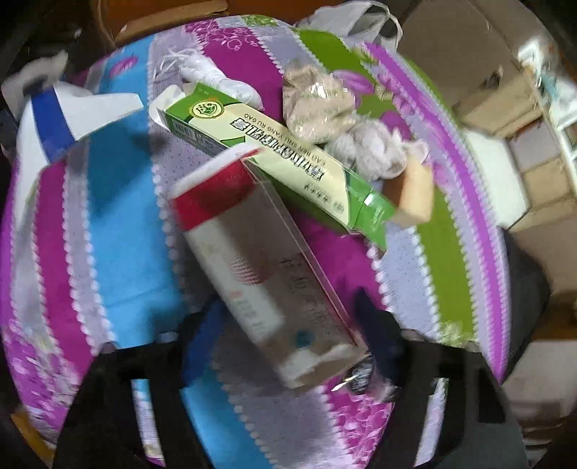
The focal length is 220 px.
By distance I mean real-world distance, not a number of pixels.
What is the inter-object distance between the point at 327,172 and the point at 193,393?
15.9cm

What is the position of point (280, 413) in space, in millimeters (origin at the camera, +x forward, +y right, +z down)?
(112, -7, 117)

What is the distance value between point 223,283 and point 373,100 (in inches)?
8.25

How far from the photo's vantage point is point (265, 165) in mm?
110

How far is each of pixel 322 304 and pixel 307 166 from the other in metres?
0.07

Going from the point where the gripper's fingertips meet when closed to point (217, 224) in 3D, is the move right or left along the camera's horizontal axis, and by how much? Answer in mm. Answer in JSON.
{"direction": "left", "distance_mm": 37}

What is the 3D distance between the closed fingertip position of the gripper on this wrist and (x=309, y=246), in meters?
0.03

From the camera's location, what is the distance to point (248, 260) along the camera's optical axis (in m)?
0.10

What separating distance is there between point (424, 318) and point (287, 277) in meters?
0.13

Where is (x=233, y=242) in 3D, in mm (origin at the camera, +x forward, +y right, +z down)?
(104, -27, 2)

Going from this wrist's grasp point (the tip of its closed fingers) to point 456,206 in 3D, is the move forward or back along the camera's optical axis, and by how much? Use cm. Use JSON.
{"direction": "forward", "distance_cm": 4.7}

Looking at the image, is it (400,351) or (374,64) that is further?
(374,64)

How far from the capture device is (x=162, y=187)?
0.402 ft

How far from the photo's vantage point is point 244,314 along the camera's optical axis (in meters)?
0.10

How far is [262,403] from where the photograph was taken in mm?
111

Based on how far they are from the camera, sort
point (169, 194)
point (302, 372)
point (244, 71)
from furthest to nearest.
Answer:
point (244, 71), point (169, 194), point (302, 372)

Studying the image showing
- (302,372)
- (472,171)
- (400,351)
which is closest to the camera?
(400,351)

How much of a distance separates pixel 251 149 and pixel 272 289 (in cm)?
7.3

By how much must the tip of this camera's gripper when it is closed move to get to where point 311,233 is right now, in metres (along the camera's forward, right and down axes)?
(0.008, 0.012, -0.039)

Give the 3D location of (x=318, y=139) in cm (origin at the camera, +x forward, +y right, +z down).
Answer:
(11.9, 1.6, -5.7)

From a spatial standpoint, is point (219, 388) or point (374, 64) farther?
point (374, 64)

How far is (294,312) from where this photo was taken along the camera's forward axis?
4.05 inches

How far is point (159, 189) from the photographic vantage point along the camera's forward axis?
0.12 metres

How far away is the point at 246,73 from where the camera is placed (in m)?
0.15

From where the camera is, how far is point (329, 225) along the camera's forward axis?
0.13 meters

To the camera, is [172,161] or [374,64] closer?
[172,161]

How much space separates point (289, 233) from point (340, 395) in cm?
11.9
